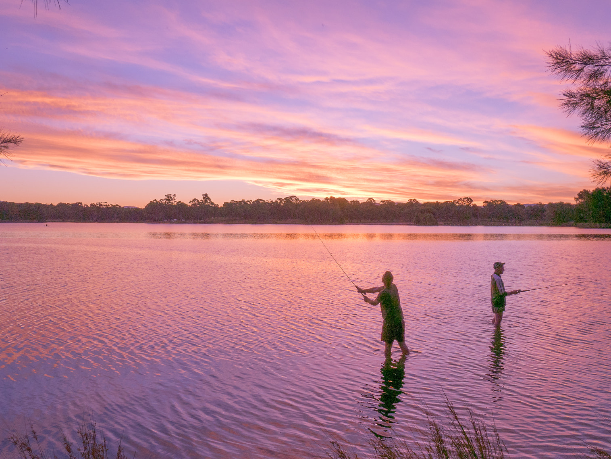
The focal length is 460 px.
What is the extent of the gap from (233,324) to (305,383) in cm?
650

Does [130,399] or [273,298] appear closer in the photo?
[130,399]

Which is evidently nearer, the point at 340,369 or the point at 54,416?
the point at 54,416

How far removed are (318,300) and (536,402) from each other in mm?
12847

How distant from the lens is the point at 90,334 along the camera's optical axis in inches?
556

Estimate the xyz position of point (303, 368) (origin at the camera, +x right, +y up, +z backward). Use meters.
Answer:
(-0.07, -3.34, -11.08)

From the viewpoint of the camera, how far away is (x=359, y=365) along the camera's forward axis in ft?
37.3

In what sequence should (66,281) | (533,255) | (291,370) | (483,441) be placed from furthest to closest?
(533,255) > (66,281) > (291,370) > (483,441)

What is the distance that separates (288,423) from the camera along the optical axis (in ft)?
25.9

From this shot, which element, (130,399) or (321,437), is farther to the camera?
(130,399)

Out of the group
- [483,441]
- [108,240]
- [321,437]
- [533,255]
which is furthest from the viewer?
[108,240]

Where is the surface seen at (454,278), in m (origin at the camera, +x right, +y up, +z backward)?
(9.46, -3.10, -30.24)

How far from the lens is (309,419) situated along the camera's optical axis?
8.06 meters

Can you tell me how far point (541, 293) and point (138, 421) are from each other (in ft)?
71.5

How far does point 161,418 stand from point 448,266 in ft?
108

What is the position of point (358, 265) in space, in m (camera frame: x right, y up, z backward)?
(4.32, -2.97, -38.65)

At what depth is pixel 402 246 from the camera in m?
64.4

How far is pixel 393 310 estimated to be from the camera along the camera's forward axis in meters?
11.6

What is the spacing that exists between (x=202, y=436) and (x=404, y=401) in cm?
389

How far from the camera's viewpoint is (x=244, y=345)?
13.3m

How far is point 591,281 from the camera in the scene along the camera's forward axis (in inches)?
1144

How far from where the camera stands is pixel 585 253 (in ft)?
170

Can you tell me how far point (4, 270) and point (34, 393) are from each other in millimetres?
25165
